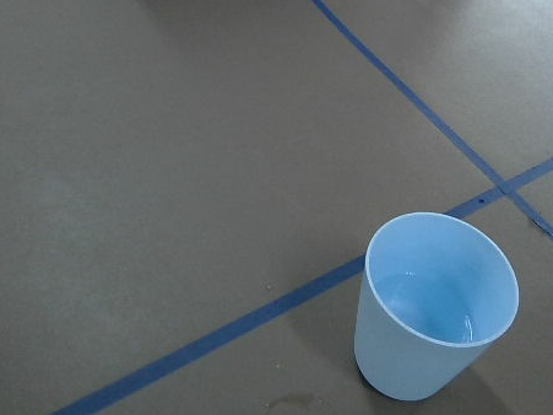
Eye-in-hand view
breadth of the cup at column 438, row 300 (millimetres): 74
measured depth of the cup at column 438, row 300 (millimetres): 337
